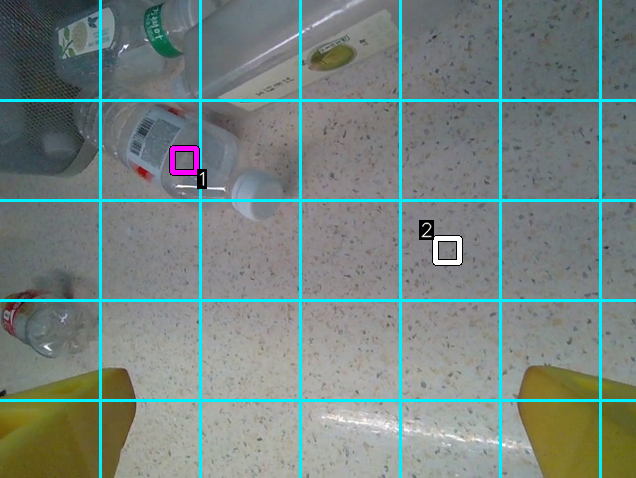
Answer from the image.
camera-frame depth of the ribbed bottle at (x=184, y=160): 10.3in
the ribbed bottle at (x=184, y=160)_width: 2.1in
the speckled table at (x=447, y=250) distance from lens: 8.7in
